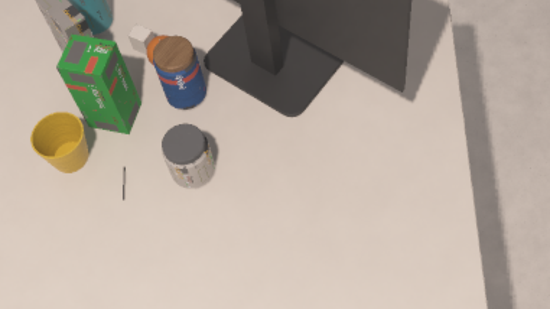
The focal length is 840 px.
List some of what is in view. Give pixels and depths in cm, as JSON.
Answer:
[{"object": "box", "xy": [100, 83], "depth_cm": 133.2}, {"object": "jar", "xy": [188, 156], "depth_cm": 133.3}]

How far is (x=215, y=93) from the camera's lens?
1502mm

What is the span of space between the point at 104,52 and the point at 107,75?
0.122ft

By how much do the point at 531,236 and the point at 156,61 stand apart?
126.8cm

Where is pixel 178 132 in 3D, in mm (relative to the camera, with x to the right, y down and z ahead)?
(-157, -37, 1356)

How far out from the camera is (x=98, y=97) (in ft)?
4.52

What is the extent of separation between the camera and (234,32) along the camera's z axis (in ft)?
5.08

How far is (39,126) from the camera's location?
1.41 meters

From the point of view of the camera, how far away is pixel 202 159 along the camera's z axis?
4.433 ft

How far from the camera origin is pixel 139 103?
149.3 centimetres

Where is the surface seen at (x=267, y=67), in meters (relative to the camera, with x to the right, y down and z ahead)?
(-0.014, -0.156, 1.488)

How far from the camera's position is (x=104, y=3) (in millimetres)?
1541

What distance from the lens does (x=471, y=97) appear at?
2.44 metres
